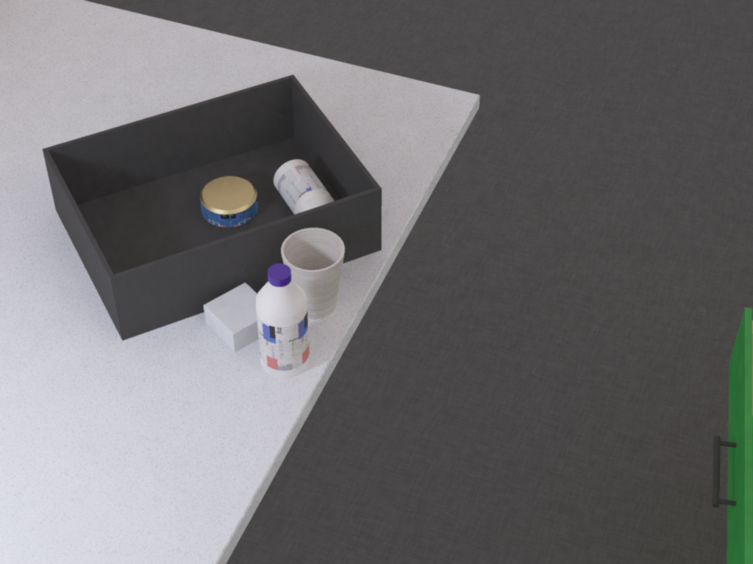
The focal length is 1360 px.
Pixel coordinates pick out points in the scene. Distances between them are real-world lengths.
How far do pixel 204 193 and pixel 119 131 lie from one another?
15.4cm

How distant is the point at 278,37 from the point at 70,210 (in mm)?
1764

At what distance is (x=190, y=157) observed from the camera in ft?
6.91

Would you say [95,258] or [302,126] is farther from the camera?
[302,126]

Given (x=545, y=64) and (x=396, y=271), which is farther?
(x=545, y=64)

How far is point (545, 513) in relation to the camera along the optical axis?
2.51 meters

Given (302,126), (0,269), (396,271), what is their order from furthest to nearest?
(396,271), (302,126), (0,269)

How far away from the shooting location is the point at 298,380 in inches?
71.71

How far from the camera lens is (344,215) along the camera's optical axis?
75.35 inches

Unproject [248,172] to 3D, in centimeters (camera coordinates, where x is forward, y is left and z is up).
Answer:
(211.8, 20.0, 17.1)

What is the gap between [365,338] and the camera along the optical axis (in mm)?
2822

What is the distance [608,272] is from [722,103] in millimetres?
694

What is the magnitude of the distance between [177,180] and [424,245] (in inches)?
39.72

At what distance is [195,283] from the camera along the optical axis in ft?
6.12

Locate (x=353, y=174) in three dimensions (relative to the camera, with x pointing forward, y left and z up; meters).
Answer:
(1.982, 0.034, 0.157)

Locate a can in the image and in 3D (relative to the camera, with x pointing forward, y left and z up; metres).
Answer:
[229, 202], at (2.015, 0.218, 0.118)

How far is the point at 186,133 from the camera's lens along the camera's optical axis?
6.793 ft

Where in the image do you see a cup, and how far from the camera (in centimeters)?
(315, 256), 190.3 centimeters

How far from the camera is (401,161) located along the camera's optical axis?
7.027 feet
